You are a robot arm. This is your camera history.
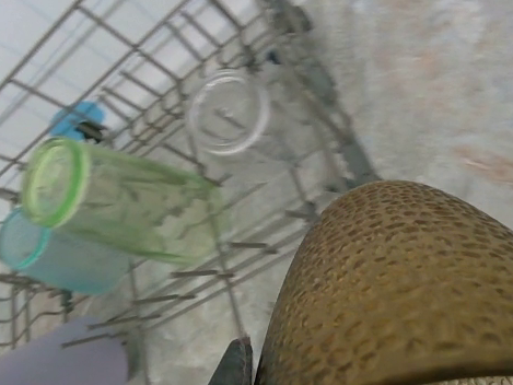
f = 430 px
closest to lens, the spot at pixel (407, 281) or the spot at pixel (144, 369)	the spot at pixel (407, 281)
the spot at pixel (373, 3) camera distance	40.2 cm
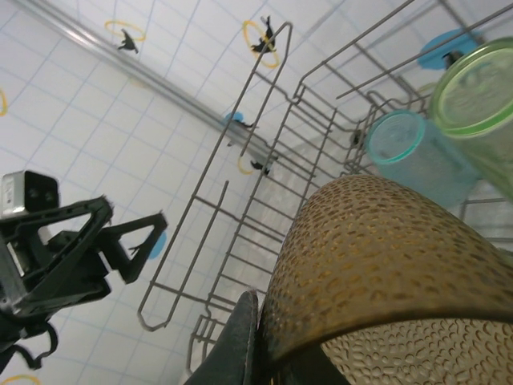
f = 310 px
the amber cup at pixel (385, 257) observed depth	6.7 cm
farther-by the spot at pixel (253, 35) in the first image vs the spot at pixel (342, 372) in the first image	42.6 cm
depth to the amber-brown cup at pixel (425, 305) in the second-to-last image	6.4 cm
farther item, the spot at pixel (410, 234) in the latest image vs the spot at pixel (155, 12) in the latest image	the spot at pixel (155, 12) in the latest image
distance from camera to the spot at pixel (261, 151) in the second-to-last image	28.6 cm
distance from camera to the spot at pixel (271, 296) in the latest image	8.4 cm
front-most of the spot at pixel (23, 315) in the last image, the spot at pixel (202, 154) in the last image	the spot at pixel (23, 315) in the last image
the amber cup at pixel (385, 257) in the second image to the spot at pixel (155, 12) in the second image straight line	71.0 cm
